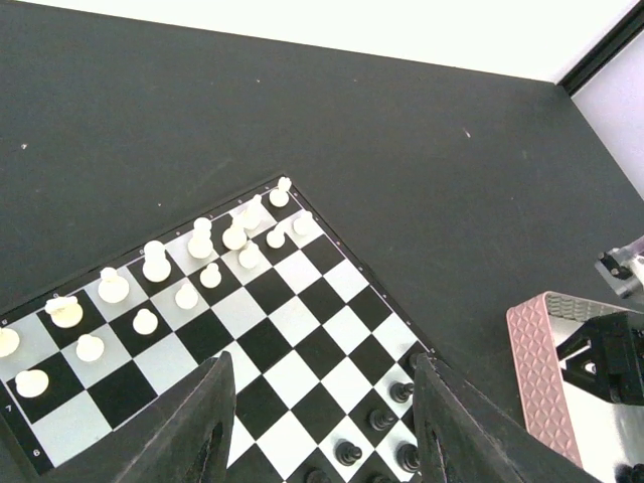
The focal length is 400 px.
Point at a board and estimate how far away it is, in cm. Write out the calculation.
Pixel: (318, 339)
Opposite edges: (15, 330), (418, 330)
Span in pixels = 418 - 15 = 403 px
True span: about 30.1 cm
Distance from the camera = focal length * true span / span in pixels = 400 * 30.1 / 403 = 29.9 cm
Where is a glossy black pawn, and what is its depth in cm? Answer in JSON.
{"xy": [347, 453], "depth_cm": 27.3}
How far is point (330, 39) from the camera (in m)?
0.568
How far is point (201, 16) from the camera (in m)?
0.493
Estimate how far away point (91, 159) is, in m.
0.346
